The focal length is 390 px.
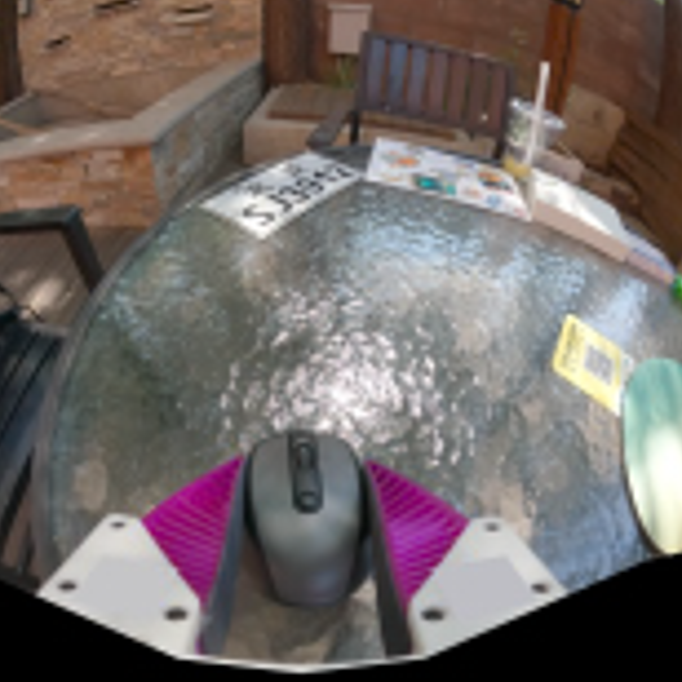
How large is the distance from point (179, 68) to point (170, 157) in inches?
71.40

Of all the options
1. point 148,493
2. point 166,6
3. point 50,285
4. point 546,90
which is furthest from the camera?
point 166,6

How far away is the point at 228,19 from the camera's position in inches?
82.01

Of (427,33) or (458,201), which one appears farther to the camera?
(427,33)

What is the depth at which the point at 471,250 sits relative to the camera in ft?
1.18

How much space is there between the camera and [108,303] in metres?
0.26

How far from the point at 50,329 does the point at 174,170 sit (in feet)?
3.81

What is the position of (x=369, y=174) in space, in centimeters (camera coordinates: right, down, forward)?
(3.8, -19.6, 43.1)

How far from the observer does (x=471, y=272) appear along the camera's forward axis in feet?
1.10

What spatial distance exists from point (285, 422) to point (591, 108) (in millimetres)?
3820

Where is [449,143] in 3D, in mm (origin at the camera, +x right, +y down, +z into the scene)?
(626, -1074, 1891)

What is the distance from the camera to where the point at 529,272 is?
34.9 cm

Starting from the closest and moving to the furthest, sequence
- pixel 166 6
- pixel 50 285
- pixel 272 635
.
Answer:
pixel 272 635
pixel 50 285
pixel 166 6

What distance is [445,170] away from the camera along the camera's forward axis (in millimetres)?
474

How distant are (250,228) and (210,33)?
3.05 meters

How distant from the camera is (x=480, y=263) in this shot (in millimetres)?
346

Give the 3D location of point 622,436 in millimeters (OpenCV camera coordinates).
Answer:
(224, 77, 235)

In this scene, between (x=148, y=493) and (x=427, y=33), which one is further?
(x=427, y=33)

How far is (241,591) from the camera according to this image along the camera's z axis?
0.16 meters

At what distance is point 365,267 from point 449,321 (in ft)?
0.27

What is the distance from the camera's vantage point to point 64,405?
0.661ft

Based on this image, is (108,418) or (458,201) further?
(458,201)

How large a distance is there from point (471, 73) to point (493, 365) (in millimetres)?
1039
